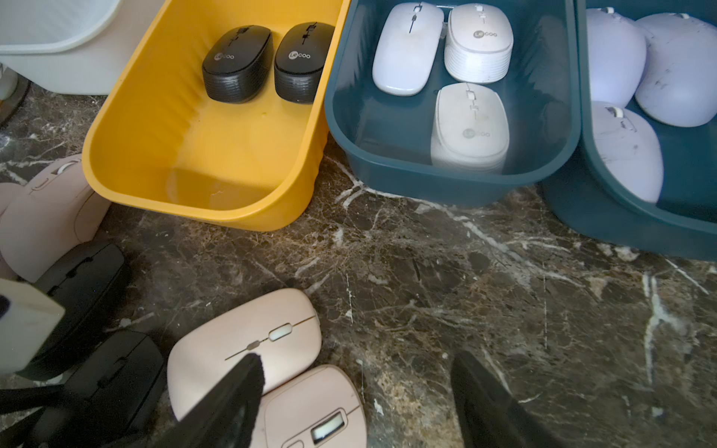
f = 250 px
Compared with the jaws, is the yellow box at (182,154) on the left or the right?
My answer: left.

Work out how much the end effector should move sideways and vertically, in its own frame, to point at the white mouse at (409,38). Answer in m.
Go 0.047 m right and 0.127 m up.

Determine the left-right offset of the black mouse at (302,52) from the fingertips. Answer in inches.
Maybe 2.1 in left.

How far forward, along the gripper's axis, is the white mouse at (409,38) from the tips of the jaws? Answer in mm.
223 mm from the fingertips.

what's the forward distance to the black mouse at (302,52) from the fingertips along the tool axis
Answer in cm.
About 21.3 cm.

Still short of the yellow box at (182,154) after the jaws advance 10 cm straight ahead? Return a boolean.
true

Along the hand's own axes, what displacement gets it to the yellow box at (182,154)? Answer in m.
Move 0.171 m left, 0.034 m up and 0.182 m forward.

